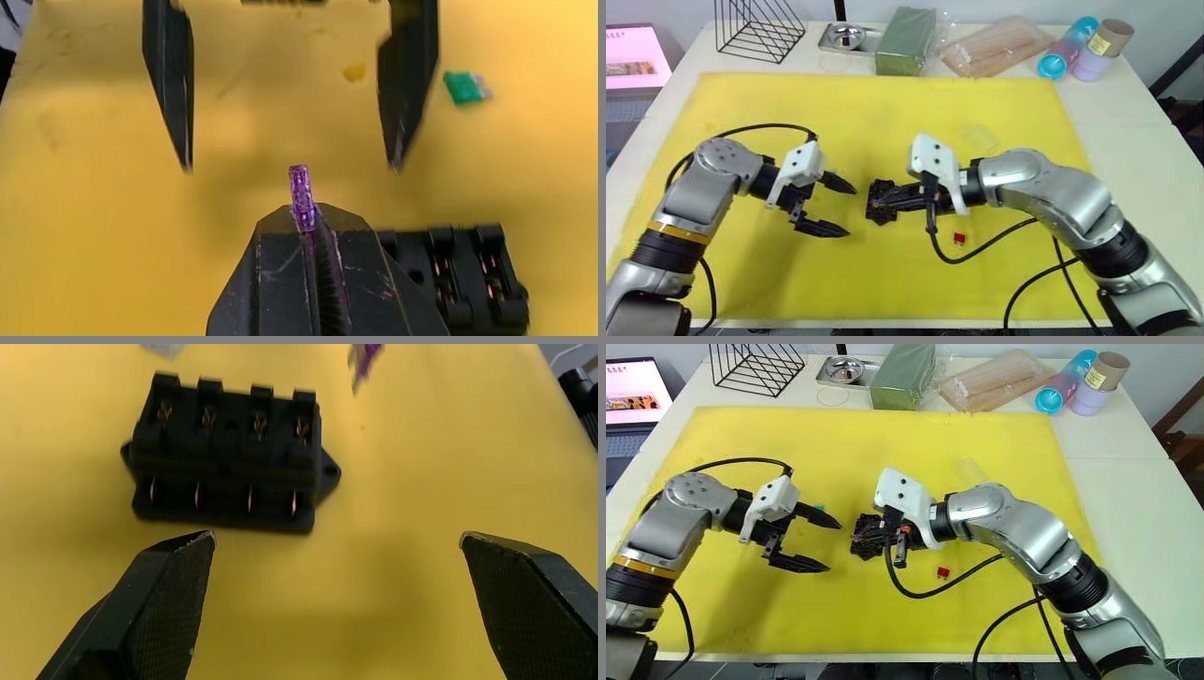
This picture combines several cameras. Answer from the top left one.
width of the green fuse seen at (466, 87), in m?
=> 0.020 m
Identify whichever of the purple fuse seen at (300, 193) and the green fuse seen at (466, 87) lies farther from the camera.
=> The green fuse
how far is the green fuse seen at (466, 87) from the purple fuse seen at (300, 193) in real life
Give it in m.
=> 0.136 m
